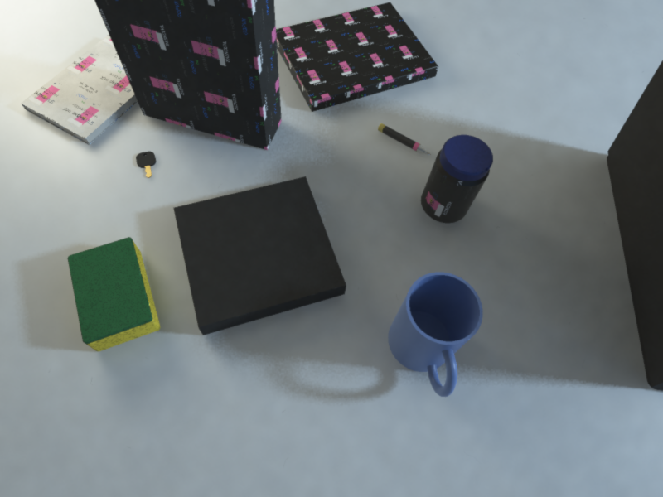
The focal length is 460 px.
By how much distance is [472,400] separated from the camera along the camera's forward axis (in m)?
0.505

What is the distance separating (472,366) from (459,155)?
239 mm

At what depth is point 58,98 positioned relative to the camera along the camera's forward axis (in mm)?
658

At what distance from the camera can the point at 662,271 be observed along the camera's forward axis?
506mm

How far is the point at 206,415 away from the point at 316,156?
0.364m

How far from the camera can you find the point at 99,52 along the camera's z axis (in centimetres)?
70.5

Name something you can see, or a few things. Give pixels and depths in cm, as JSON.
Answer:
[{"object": "jar", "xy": [456, 178], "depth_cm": 52.9}, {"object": "box", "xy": [353, 55], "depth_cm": 71.9}, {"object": "book", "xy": [85, 94], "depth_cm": 66.4}, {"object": "key", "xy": [146, 161], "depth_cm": 62.7}]

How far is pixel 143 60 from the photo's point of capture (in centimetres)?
57.1

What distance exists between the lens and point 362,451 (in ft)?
1.559

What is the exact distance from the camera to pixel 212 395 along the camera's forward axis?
493 millimetres

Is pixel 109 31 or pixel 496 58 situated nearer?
pixel 109 31

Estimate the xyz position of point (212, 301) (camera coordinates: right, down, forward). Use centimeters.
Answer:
(-13.2, 5.8, 51.3)

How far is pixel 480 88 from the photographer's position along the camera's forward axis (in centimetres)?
73.0

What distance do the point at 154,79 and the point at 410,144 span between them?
35.2cm

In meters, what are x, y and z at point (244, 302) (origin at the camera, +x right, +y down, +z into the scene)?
(-0.097, 0.060, 0.514)

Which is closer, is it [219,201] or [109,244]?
[109,244]

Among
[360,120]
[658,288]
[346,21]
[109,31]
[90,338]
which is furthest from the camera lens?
[346,21]

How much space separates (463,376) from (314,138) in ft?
1.236
